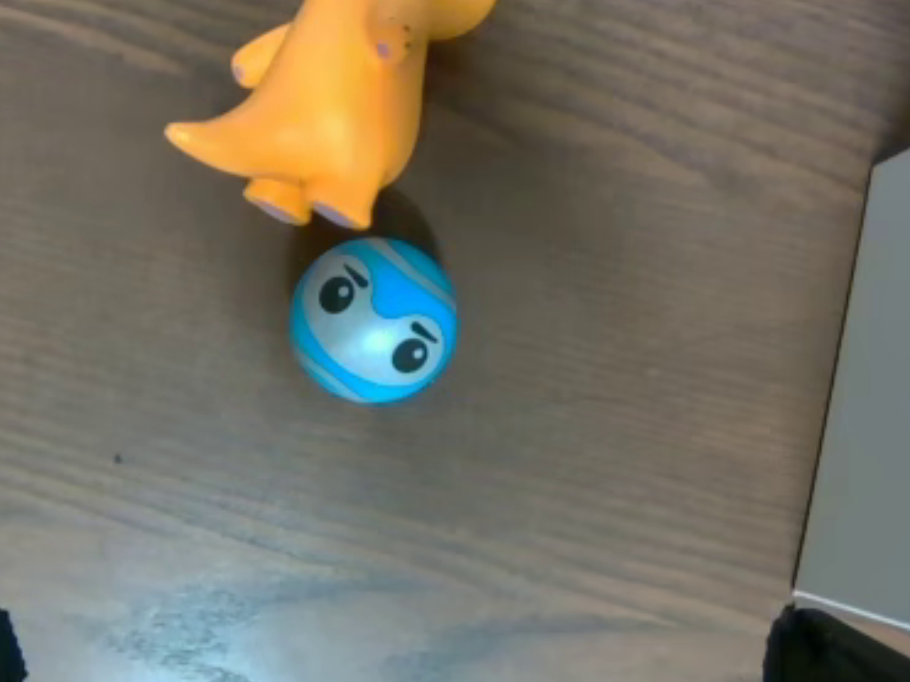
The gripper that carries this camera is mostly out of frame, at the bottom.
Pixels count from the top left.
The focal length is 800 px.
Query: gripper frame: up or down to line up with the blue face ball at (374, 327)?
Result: down
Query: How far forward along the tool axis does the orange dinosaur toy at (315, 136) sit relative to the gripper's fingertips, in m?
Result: 0.20 m
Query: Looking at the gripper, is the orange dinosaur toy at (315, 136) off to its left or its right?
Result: left
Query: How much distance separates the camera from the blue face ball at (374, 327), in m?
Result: 0.26 m
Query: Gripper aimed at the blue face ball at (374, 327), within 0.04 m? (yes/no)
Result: yes
